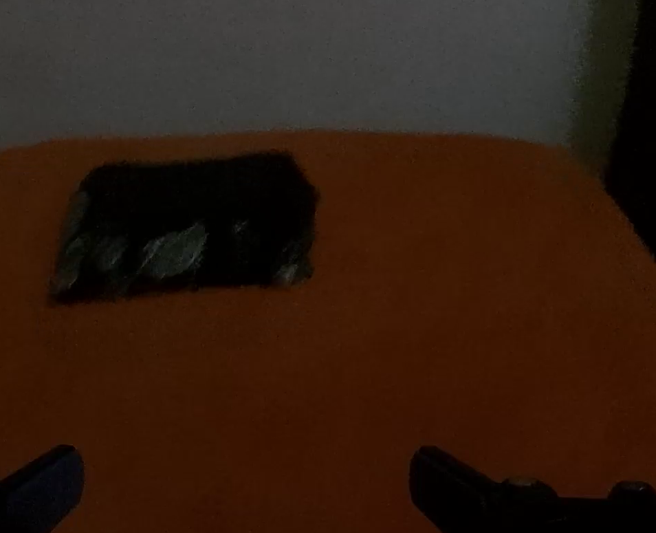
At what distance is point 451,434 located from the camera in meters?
0.386

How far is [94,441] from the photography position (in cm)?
35.9

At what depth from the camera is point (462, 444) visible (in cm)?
37.9

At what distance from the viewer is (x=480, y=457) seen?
0.368m
